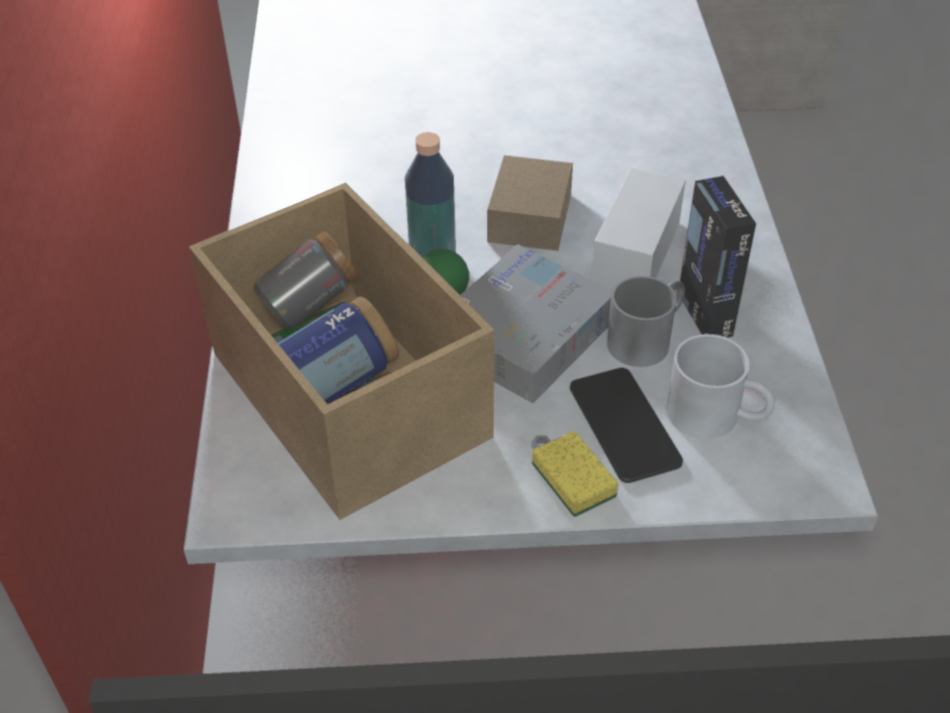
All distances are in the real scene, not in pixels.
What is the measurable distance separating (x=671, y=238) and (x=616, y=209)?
10.1 centimetres

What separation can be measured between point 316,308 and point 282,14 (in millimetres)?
835

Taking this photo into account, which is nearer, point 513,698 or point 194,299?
point 513,698

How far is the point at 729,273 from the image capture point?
1.38 metres

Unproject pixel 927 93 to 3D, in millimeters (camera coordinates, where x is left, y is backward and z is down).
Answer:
(-1286, -3421, -746)

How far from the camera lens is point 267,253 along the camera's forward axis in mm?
1389

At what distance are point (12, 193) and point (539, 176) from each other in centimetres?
65.9

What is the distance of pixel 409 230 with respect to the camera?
4.978 ft

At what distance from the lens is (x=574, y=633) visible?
7.283 feet

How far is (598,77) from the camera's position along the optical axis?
1.86 meters

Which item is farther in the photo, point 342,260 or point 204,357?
point 204,357

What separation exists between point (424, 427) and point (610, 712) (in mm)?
385

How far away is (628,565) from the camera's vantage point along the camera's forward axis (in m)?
2.32

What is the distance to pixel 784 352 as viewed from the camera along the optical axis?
1444 mm

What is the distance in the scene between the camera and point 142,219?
186.2 centimetres

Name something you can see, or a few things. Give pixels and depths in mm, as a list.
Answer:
- bottle (429, 198): 1459 mm

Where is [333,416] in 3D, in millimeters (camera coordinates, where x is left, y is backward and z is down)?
(136, -1165, 58)
